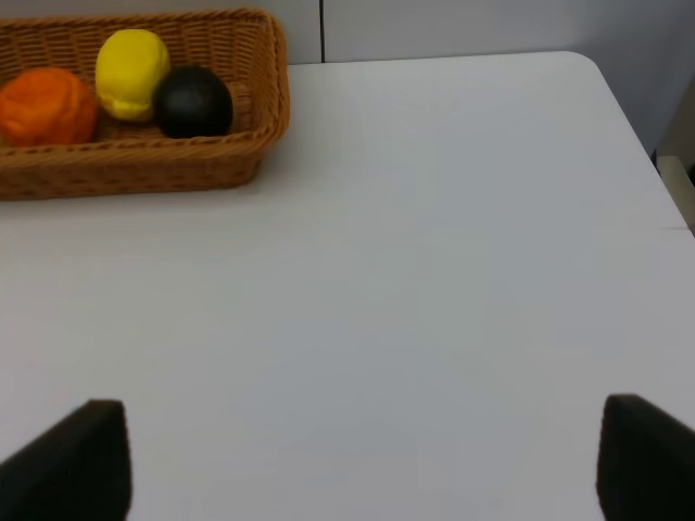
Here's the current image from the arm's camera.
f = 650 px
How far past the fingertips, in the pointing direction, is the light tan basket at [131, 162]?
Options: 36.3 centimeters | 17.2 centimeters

36.3 centimeters

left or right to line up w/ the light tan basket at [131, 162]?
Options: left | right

left

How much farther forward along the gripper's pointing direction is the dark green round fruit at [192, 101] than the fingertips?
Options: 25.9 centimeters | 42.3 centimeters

42.3 centimeters

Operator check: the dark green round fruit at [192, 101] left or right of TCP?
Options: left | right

left

